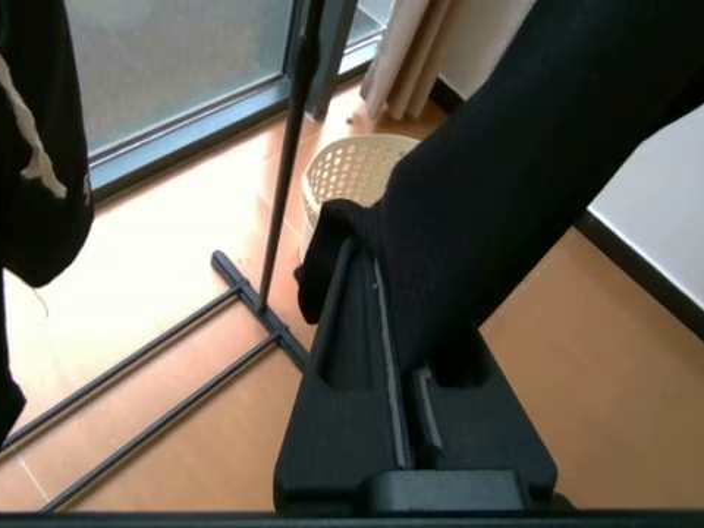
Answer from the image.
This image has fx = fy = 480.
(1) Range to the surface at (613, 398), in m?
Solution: 1.375 m
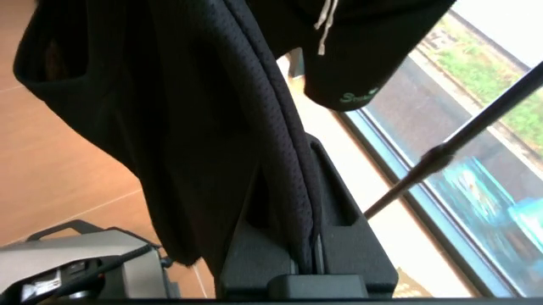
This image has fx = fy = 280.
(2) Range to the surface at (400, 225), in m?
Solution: 1.251 m
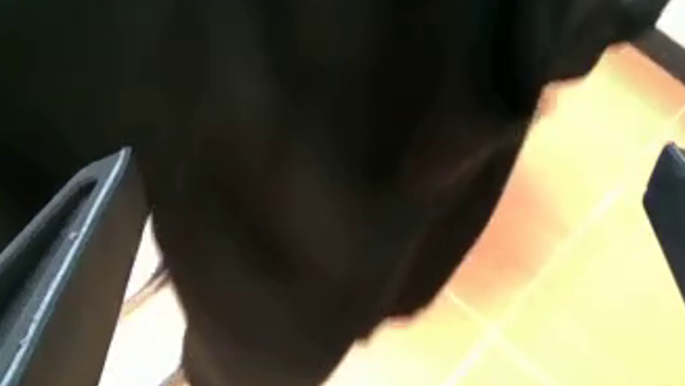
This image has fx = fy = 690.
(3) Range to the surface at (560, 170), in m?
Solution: 1.517 m
